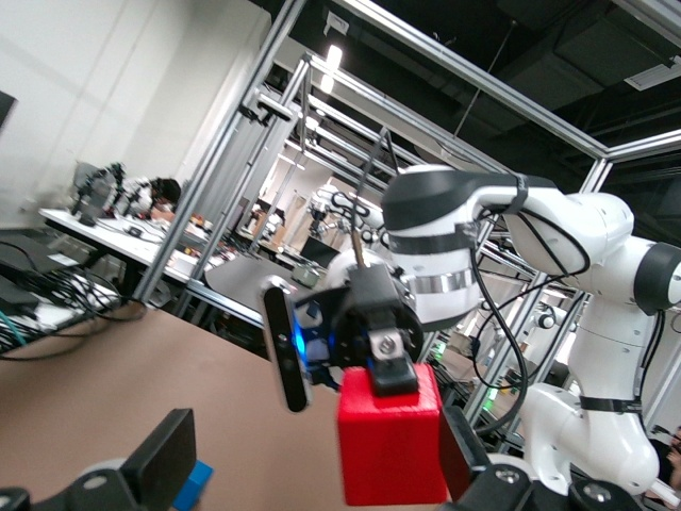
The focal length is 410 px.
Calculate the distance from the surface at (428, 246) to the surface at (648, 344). 0.472 m
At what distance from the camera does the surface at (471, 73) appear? 1.349 m
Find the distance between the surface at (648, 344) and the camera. 0.641 m
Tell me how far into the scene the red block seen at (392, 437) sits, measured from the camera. 0.234 m
